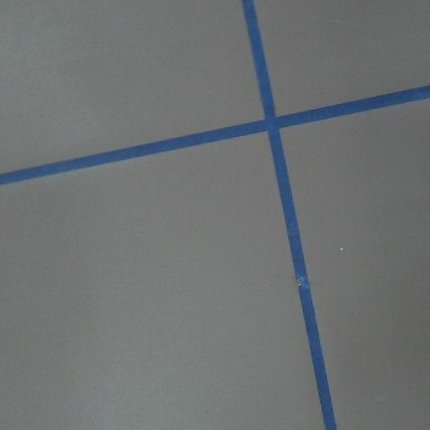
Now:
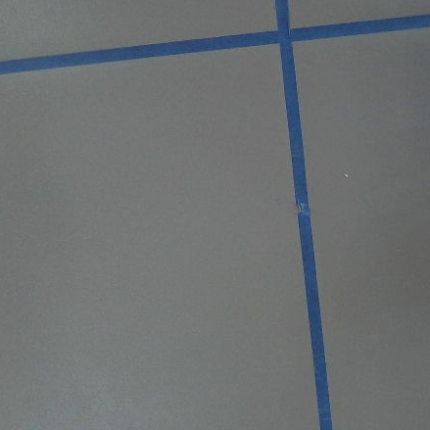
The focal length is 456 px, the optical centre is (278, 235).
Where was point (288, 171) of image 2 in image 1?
[285, 249]
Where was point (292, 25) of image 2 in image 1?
[278, 114]
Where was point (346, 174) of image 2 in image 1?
[340, 248]
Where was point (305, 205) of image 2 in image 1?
[304, 278]
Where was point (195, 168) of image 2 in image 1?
[200, 252]
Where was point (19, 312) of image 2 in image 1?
[58, 387]
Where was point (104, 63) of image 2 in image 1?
[112, 163]
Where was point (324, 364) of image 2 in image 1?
[333, 427]
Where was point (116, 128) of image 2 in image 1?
[127, 221]
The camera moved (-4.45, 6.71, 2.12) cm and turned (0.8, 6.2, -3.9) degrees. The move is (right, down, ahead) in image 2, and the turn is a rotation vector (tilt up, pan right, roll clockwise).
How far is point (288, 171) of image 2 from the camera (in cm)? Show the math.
Match in image 1: (285, 249)
Lens distortion: small
Corrected for the turn = (285, 249) rotated by (-0.8, -6.2, 3.9) degrees = (234, 254)
Shift in y = 254 - 171 = 83 px
Pixels from centre = 254 - 235 = 19 px
Depth = (focal length · move down - pixels from centre · move ahead) / shift = (456 · 6.71 - 19 · 2.12) / 83 = (3059.76 - 40.28) / 83 = 3019.48 / 83 = 36.4 cm
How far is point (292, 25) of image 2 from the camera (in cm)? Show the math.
Match in image 1: (278, 114)
Lens distortion: small
Corrected for the turn = (278, 114) rotated by (-0.8, -6.2, 3.9) degrees = (237, 119)
Shift in y = 119 - 25 = 94 px
Pixels from centre = 119 - 235 = -116 px
Depth = (focal length · move down - pixels from centre · move ahead) / shift = (456 · 6.71 - (-116) · 2.12) / 94 = (3059.76 - (-245.92)) / 94 = 3305.68 / 94 = 35.2 cm
